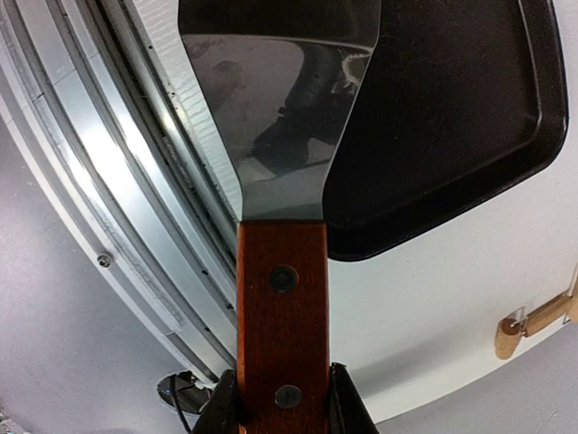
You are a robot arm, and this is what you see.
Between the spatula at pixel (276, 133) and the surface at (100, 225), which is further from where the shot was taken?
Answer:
The surface at (100, 225)
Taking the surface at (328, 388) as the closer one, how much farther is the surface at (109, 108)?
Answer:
Roughly 9.6 centimetres
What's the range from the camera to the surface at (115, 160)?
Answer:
Roughly 18.1 centimetres
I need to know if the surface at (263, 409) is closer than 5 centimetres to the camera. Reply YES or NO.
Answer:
NO
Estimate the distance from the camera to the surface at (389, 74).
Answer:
Roughly 18.8 centimetres
